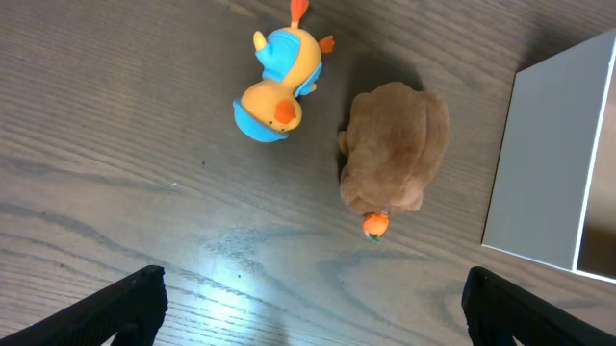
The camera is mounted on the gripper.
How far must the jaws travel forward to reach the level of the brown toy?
I'd say 143 millimetres.
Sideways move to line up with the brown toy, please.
Maybe 61 millimetres to the right.
